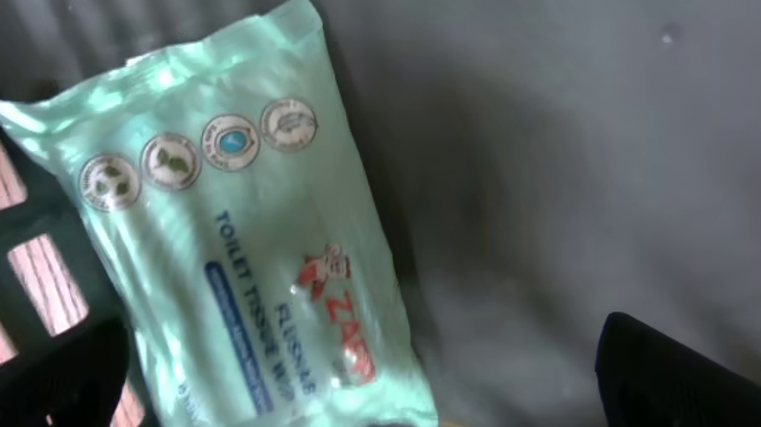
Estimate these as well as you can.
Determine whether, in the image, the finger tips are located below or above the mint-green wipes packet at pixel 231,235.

below

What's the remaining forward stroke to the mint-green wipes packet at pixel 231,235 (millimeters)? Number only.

31

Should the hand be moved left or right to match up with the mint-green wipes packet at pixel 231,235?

left

